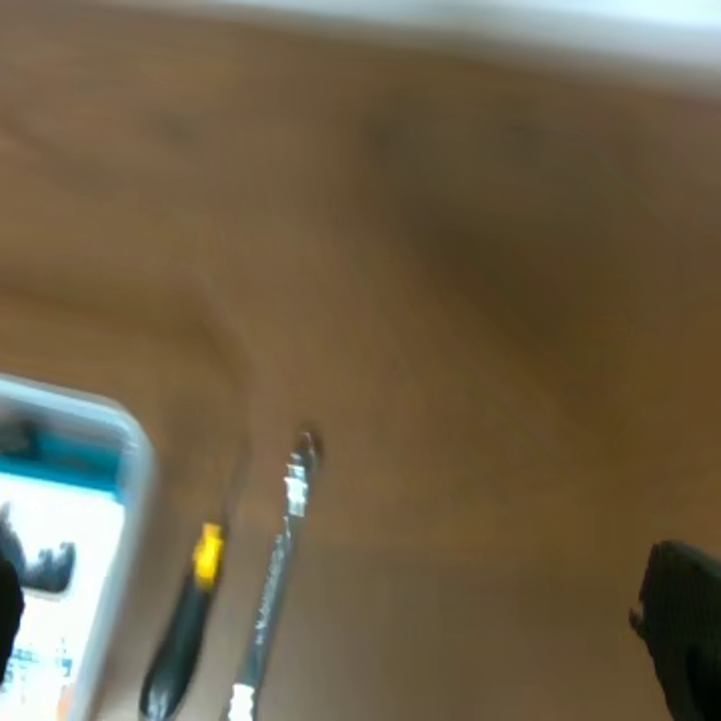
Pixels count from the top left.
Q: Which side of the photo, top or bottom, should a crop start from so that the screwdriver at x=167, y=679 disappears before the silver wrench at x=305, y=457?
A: Bottom.
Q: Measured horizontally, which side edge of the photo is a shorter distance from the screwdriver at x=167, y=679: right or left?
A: Left.
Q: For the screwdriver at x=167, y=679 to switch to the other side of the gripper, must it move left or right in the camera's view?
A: Right.
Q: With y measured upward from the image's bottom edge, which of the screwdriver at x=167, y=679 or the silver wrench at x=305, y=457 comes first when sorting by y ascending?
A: The screwdriver.
